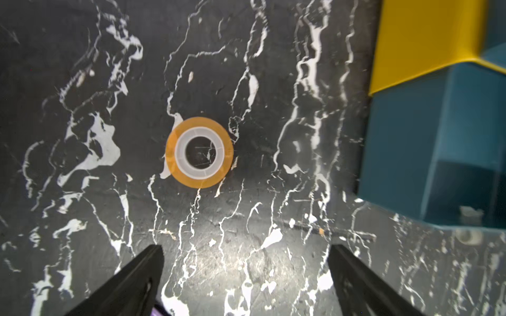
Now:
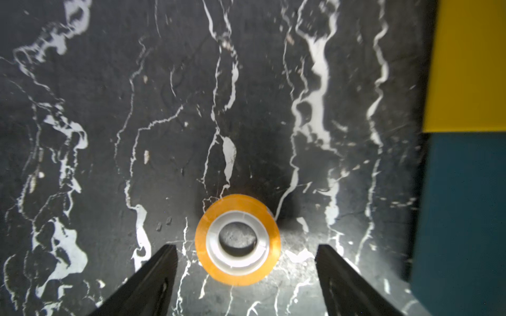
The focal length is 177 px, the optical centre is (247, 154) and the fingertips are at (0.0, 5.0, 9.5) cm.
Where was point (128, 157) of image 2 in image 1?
[175, 74]
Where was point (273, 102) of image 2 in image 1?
[286, 59]
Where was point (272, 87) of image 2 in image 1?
[286, 49]
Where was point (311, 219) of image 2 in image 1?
[301, 143]
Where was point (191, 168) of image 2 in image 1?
[224, 92]
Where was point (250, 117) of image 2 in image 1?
[270, 65]
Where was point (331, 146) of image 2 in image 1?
[318, 96]
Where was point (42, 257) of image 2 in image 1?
[74, 147]
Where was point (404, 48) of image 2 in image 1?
[361, 47]
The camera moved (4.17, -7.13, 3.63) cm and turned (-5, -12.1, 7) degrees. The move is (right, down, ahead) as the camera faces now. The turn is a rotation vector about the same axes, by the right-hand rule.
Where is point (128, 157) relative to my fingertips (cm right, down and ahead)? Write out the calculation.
In image 1: (175, 74)
Lens distortion: small
With the camera's turn undone = (175, 74) rotated by (5, 12.1, -7) degrees = (204, 68)
Shift in y = 68 - 157 = -89 px
Pixels from centre = 68 - 154 = -86 px
Depth = (focal length * move down - pixels from centre * move ahead) / shift = (177 * (-7.13) - (-86) * 3.63) / (-89) = (-1262.01 - (-312.18)) / (-89) = -949.83 / (-89) = 10.7 cm
Right of the camera = (x - centre x) * depth / focal length = (128 - 247) * 10.7 / 177 = -7.2 cm
Down from the camera = (y - centre y) * depth / focal length = (157 - 154) * 10.7 / 177 = 0.2 cm
From the fingertips = (right, down, depth) - fingertips = (-7.2, 0.2, 10.7) - (0.0, 5.0, 9.5) = (-7.2, -4.8, 1.2) cm
Between the fingers? no
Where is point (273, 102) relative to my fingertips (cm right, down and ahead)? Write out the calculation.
In image 1: (286, 59)
Lens distortion: small, but non-square pixels can throw off triangulation
Estimated depth: about 10.9 cm
Right of the camera: about 1.6 cm
Down from the camera: about -3.0 cm
From the fingertips = (right, down, depth) - fingertips = (1.6, -3.0, 10.9) - (0.0, 5.0, 9.5) = (1.6, -8.0, 1.4) cm
Between the fingers? no
